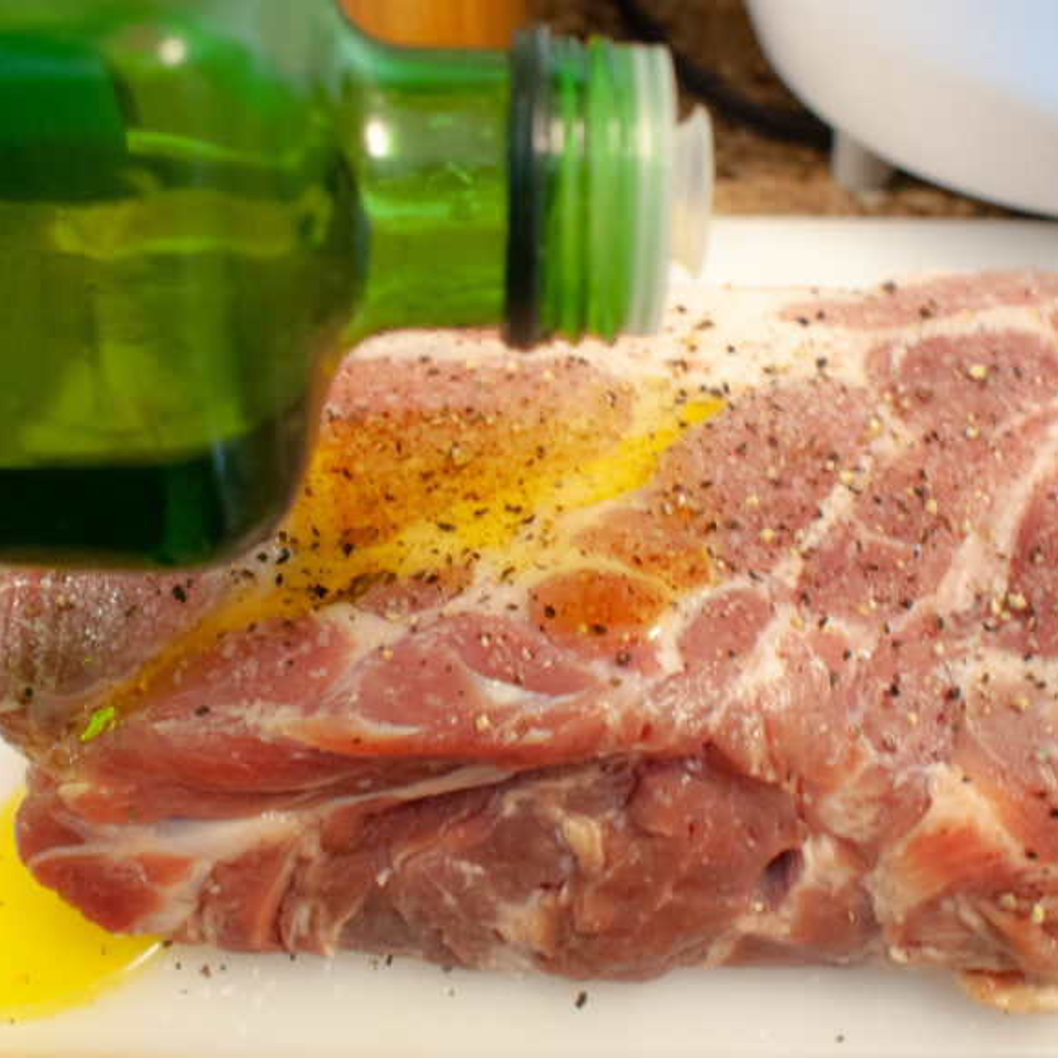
[request] The bottle neck at (524, 186) or the raw meat at (750, 658), farther from camera? Reply in plain English.
[reply] The raw meat is the more distant one.
[request] The surface at (138, 458) — depth? Use cm. A rough figure will do. Reply in plain English.
[reply] Somewhere near 24 cm.
[request] Roughly how far is the raw meat at (750, 658) from the bottle neck at (524, 186) in the actual scene? Use cm. A rough figure will do. Reply in plain English.
[reply] roughly 8 cm
[request] The surface at (864, 324) is less than 10 cm from camera, true? Write 1 for yes and 0 for no.
[reply] 0
[request] Please tell me the depth of the surface at (509, 489) as seen from the camera. Use cm. A rough figure will do. Reply in plain English.
[reply] Roughly 31 cm from the viewpoint.
[request] Could you tell me how far apart the surface at (509, 489) and the surface at (864, 324) really are? Use cm. A rough figure will do. Reply in plain English.
[reply] Just about 7 cm.
